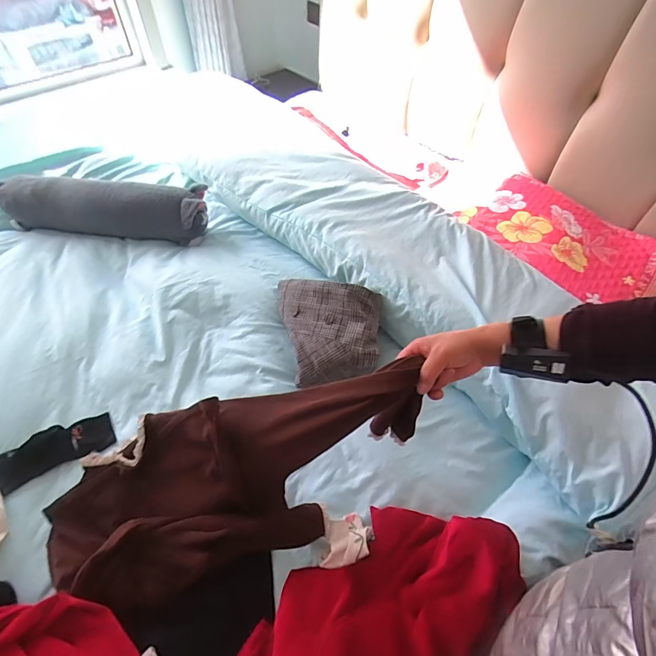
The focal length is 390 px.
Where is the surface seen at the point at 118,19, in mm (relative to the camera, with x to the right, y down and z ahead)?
(-951, -1398, 1769)

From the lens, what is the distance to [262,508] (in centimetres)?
59.2

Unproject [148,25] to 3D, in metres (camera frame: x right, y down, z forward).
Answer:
(-0.790, -1.335, 1.721)

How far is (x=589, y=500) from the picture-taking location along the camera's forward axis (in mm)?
627

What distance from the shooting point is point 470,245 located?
3.021ft

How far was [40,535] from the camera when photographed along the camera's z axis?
2.080 ft

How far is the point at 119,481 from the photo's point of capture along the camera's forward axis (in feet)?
2.14

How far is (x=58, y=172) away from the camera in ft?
4.14

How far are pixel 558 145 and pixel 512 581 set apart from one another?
4.784 ft

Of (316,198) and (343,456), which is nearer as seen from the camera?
(343,456)

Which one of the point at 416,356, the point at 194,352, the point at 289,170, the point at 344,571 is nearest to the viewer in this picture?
the point at 416,356

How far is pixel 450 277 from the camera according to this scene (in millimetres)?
848

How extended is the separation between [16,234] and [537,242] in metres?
1.45

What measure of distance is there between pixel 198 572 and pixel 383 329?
55.4 cm

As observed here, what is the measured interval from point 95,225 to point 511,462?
1.21 meters

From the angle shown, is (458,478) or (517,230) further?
(517,230)

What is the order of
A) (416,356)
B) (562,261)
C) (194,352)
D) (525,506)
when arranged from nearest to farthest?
(416,356) → (525,506) → (194,352) → (562,261)

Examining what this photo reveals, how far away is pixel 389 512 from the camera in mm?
649

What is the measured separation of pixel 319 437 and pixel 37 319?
76.0 centimetres

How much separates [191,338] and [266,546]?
0.47m

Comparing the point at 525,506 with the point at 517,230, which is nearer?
the point at 525,506

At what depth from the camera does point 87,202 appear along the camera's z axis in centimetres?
106.8

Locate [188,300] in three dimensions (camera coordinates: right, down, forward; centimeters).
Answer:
(-32.8, -6.6, 91.9)
